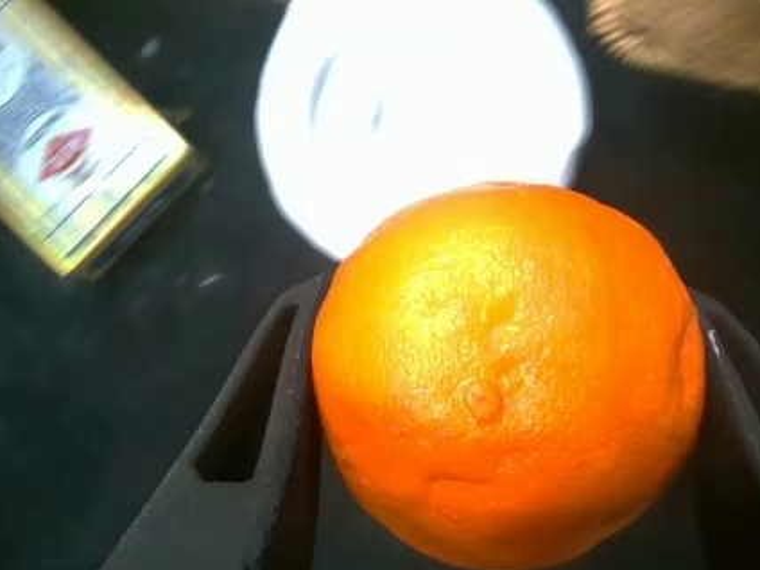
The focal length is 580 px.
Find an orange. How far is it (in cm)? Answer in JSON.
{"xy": [511, 348], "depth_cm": 8.1}
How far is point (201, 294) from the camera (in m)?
0.224
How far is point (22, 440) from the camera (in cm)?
22.3
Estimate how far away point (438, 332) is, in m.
0.083
